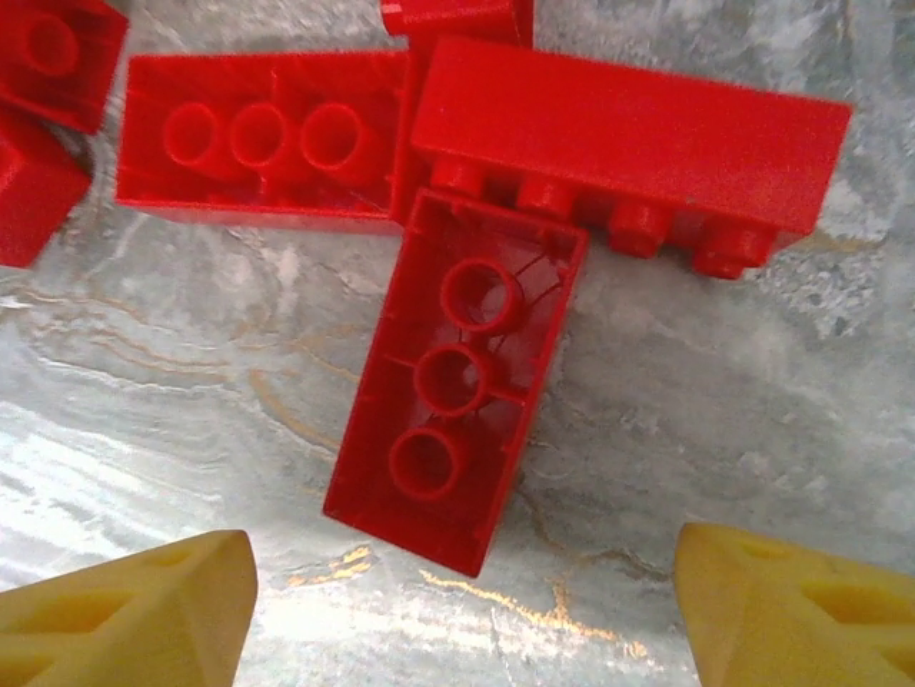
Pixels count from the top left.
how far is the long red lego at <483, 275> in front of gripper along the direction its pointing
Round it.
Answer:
3 centimetres
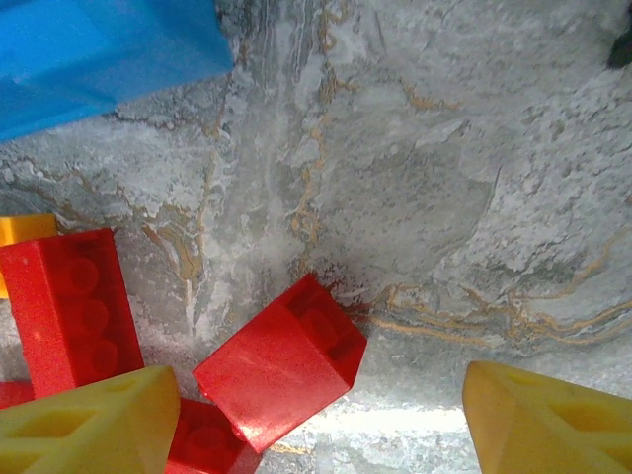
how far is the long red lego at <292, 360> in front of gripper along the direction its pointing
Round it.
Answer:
1 centimetre
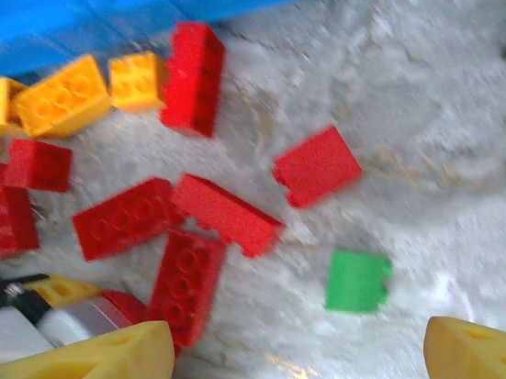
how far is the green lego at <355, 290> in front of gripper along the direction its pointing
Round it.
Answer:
8 centimetres
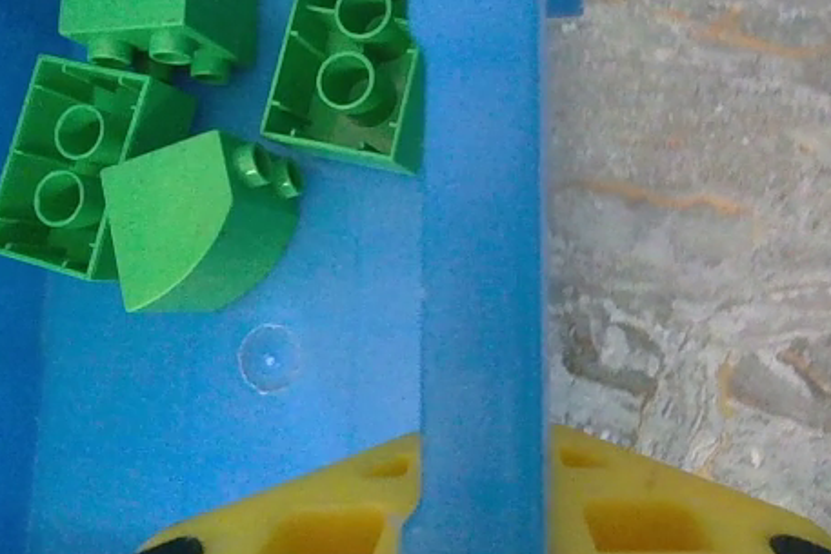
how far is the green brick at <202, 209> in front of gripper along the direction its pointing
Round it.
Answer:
6 centimetres
